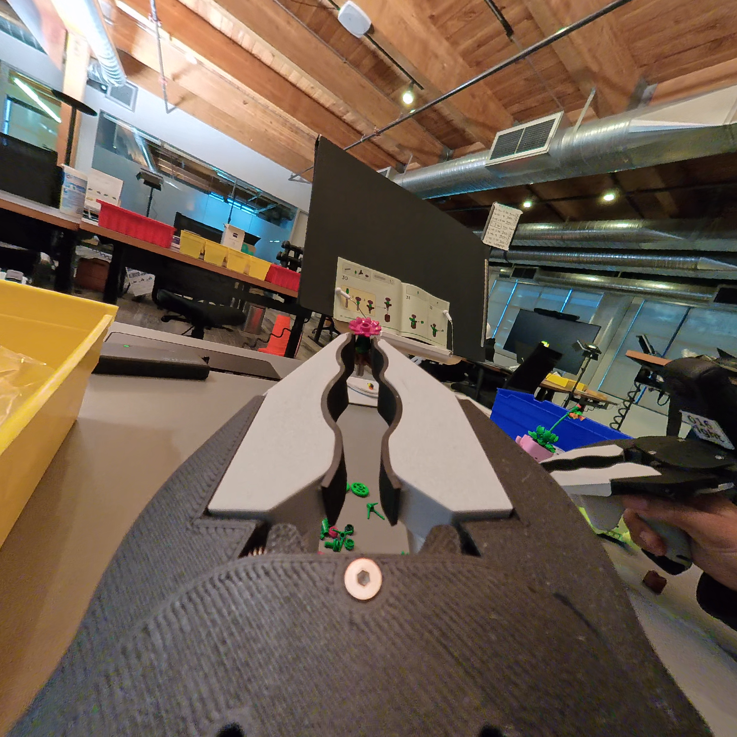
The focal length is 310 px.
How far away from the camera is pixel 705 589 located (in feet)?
0.93

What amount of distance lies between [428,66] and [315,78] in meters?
1.45

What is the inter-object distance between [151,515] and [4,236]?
6.133 feet

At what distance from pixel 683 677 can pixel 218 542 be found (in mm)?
371

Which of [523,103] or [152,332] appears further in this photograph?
[523,103]

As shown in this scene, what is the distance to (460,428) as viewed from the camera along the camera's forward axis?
8.4 cm

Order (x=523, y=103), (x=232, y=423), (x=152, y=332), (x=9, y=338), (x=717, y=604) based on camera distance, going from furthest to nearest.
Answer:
(x=523, y=103)
(x=152, y=332)
(x=717, y=604)
(x=9, y=338)
(x=232, y=423)

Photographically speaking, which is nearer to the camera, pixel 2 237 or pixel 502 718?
pixel 502 718

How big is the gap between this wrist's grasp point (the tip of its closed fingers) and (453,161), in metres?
4.56

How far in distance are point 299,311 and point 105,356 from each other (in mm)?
1512

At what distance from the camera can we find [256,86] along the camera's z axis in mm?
4365

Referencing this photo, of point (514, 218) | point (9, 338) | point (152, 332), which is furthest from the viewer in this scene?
point (514, 218)

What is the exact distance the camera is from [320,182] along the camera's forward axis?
1.586 feet

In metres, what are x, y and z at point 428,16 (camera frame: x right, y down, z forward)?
(0.554, -3.228, 2.834)

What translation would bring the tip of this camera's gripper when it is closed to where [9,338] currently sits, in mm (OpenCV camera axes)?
(-275, -8, 85)

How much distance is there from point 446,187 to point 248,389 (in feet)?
14.86

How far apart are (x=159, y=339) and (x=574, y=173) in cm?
371.7

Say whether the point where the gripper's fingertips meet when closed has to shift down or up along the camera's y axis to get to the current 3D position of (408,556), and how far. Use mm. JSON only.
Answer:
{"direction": "down", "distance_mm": 47}

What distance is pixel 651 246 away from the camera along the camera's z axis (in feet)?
13.85

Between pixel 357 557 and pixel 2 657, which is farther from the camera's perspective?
pixel 2 657

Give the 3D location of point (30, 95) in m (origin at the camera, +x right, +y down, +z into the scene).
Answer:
(-4.710, -3.811, 4.309)

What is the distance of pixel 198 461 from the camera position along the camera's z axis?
0.245ft

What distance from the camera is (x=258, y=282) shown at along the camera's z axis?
1.59 m

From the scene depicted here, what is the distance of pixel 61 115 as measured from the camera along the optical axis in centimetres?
415.3

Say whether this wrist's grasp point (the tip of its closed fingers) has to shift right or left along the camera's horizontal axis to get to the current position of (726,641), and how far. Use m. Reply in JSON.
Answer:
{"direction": "right", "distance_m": 0.331}

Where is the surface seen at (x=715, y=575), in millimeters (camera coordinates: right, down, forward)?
(309, 184, 276)

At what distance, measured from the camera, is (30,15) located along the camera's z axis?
3.57 meters
